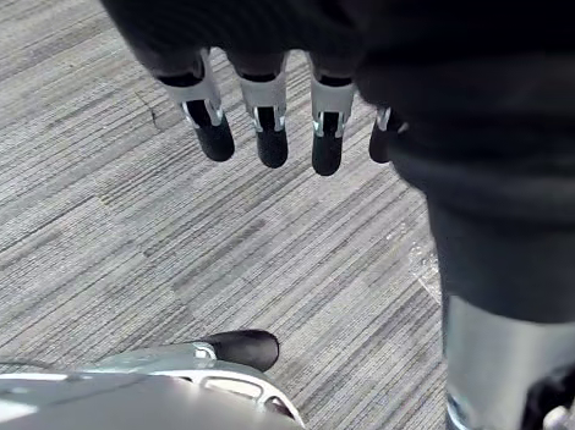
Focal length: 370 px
[INFO] camera distance the point at column 220, row 216 minus the point at column 297, row 5 (inches): 21.9
[INFO] 3D distance between the point at column 274, row 139 and the point at column 81, row 54 (inches): 28.0
[INFO] spatial distance the point at column 383, row 287 to the point at column 297, row 5 (inches): 22.8
[INFO] distance between the point at column 220, row 216 and the point at column 31, row 255 (inches): 11.0
[INFO] estimated depth of the point at column 81, row 54 (inches): 28.5
[INFO] the point at column 274, row 139 vs the point at column 346, row 242 nearer: point at column 274, row 139
